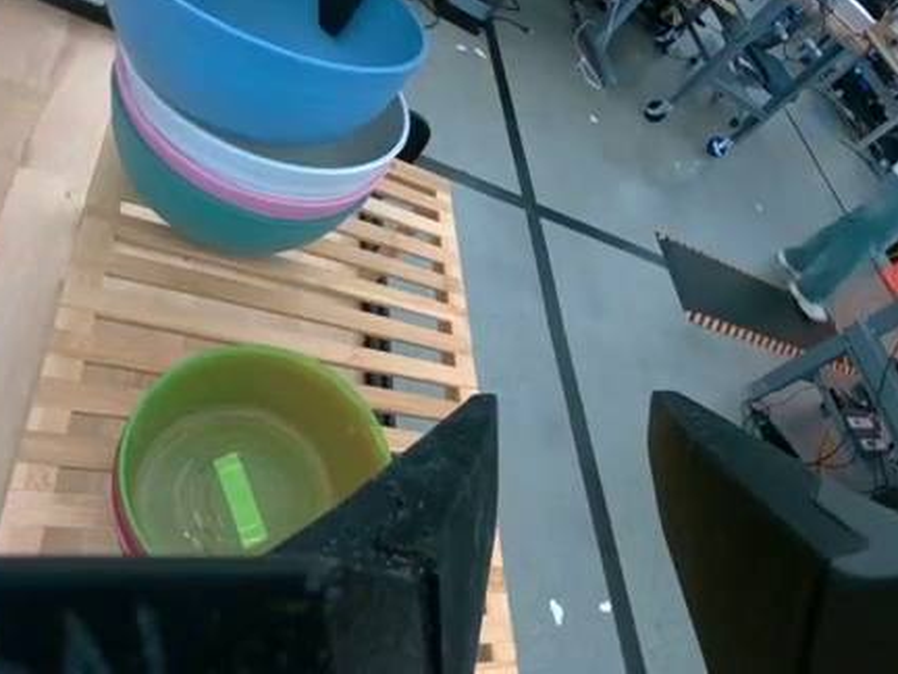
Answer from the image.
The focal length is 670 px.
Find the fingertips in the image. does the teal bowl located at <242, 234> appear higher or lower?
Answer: higher
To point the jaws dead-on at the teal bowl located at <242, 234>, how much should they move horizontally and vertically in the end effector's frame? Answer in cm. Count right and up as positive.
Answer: [-14.9, -3.2]
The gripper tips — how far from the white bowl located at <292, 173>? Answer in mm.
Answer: 250
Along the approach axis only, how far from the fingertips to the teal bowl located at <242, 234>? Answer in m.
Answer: 0.243
